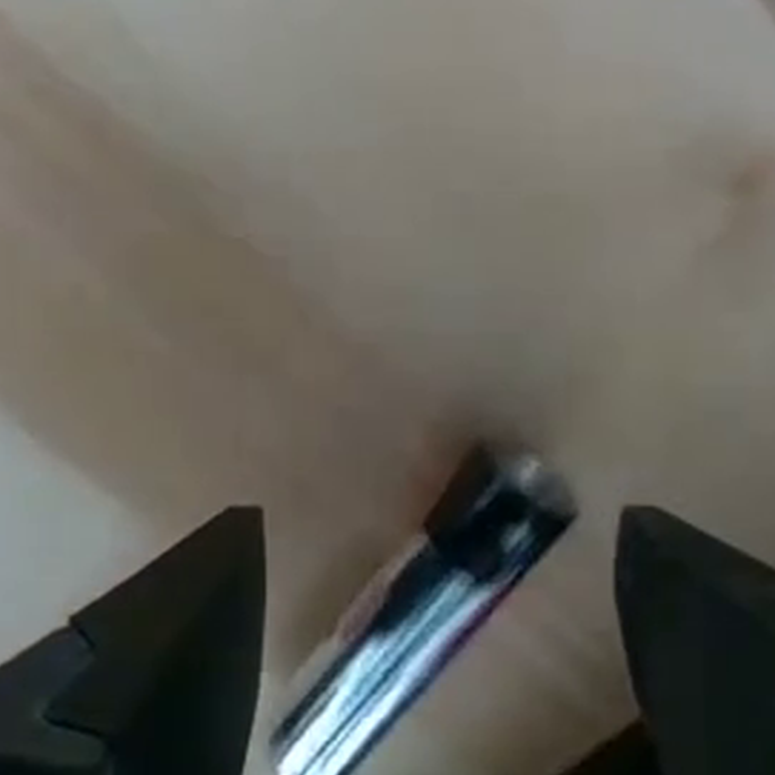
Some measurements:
1. 3 cm wide hole, the silver Energizer battery pass or not
Yes
2. Need the silver Energizer battery's length. Measure in centimetres. Number only.
5
